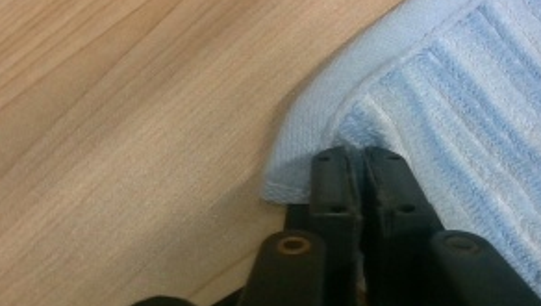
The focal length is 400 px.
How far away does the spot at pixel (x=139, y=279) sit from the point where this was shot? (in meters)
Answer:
~0.113 meters
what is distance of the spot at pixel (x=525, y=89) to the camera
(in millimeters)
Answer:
~110 millimeters
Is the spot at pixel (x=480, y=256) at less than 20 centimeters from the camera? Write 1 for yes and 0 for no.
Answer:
1
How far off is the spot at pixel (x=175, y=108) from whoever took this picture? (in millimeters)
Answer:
~119 millimeters
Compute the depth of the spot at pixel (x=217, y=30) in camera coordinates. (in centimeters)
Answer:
~12.1 centimeters
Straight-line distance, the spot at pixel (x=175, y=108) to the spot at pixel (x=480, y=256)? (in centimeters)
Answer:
~8.9 centimeters
